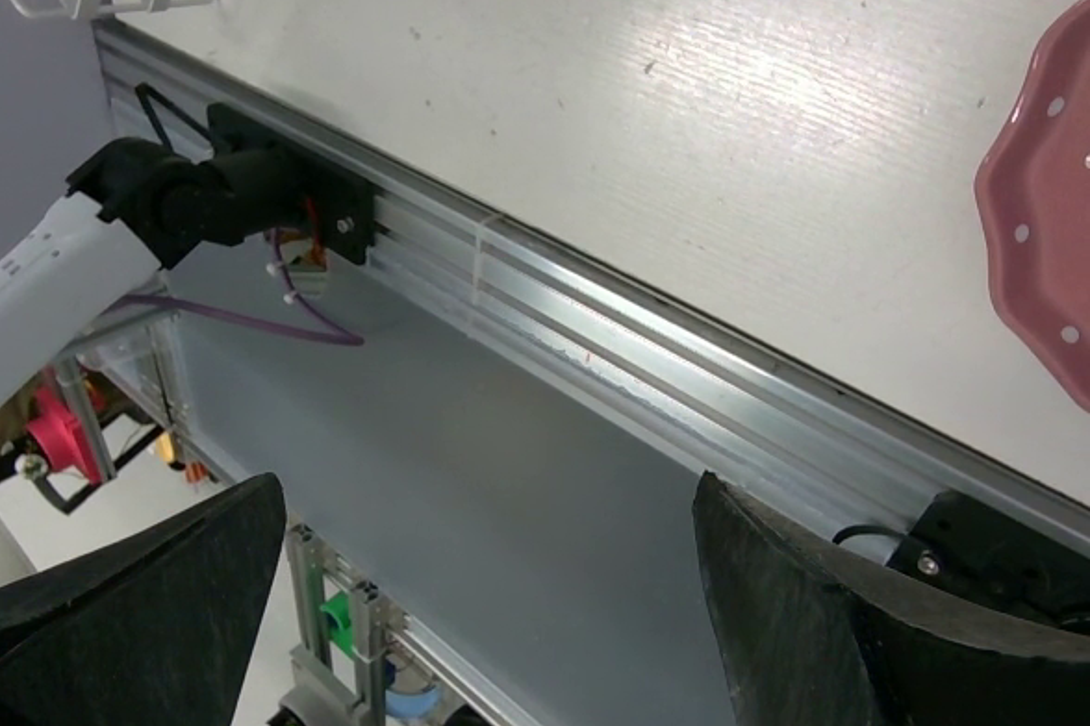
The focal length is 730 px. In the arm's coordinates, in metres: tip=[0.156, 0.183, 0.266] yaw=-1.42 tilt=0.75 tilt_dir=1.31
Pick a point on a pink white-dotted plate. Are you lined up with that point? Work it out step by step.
Pink white-dotted plate: at (1035, 175)
Where the gripper would land if lowered vertically: (896, 186)
Offset right in the picture ≈ 0.047 m
Offset up in the picture ≈ 0.017 m
Picture right, in the arm's axes = (cos(yaw), sin(yaw)) = (cos(-1.42), sin(-1.42)) = (0.150, -0.989)
Picture up, in the arm's axes = (-sin(yaw), cos(yaw)) = (0.989, 0.150)
Move = offset right × picture right + offset up × picture up = 0.047 × (0.150, -0.989) + 0.017 × (0.989, 0.150) = (0.024, -0.044) m
Goal = tip + move = (0.156, 0.183) + (0.024, -0.044) = (0.180, 0.139) m
Length of the move = √(0.024² + (-0.044)²) = 0.050 m
Lined up (within 0.02 m)? 0.050 ≥ 0.02, so no
